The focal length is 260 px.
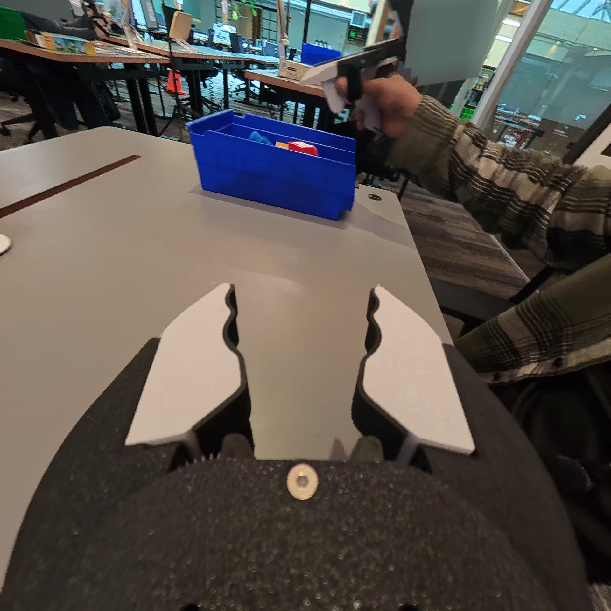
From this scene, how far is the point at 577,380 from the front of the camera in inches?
10.18

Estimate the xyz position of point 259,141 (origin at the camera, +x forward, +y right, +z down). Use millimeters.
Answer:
(514, -92, -329)

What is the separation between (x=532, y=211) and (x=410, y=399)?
477mm

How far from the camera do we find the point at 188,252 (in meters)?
0.340

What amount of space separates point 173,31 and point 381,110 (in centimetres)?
356.3

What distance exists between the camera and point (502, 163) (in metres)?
0.386

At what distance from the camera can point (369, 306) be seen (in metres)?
0.126

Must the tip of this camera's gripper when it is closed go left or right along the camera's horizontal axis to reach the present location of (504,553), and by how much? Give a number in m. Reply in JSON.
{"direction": "right", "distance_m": 0.033}

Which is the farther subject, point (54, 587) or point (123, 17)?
point (123, 17)

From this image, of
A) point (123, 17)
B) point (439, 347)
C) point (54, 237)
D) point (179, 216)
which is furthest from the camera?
point (123, 17)

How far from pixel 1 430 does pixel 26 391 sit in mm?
28

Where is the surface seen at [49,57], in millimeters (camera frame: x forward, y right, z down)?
(1462, -1462, -1416)

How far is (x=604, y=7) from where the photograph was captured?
2584 millimetres

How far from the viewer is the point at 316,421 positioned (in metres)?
0.211

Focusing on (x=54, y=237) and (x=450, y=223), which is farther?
(x=450, y=223)

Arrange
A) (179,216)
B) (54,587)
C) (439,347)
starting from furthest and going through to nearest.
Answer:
(179,216) > (439,347) > (54,587)

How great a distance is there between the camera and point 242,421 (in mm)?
76

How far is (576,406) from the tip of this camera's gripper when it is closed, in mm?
298

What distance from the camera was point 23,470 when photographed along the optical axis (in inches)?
6.20

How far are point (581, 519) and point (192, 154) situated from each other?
82.7cm

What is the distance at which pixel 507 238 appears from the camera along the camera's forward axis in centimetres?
43.9

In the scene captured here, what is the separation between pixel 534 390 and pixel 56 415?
0.444m

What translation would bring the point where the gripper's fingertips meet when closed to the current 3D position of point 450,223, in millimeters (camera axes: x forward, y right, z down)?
(2501, 1493, -839)

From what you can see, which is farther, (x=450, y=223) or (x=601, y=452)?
(x=450, y=223)

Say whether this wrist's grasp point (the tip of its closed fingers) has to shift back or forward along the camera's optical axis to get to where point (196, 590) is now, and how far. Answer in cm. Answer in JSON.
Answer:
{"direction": "back", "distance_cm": 10.6}

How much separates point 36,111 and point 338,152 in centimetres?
241.8

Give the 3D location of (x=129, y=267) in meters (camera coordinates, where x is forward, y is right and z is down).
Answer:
(0.300, -0.206, -0.044)
